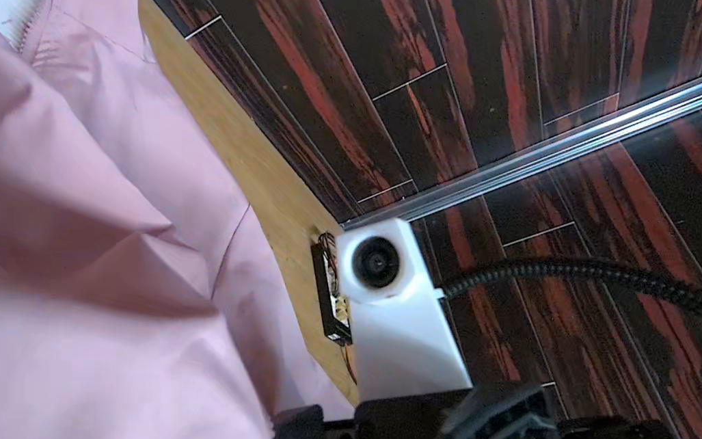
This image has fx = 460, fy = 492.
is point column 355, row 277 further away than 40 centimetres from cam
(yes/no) no
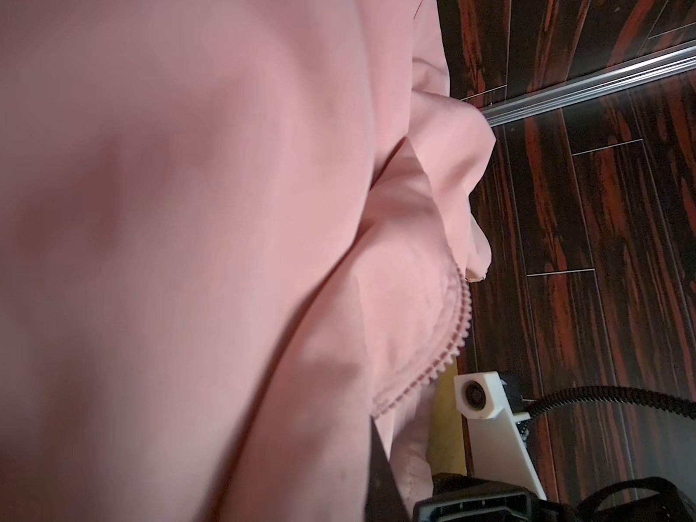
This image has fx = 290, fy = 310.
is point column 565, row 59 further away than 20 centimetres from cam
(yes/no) yes
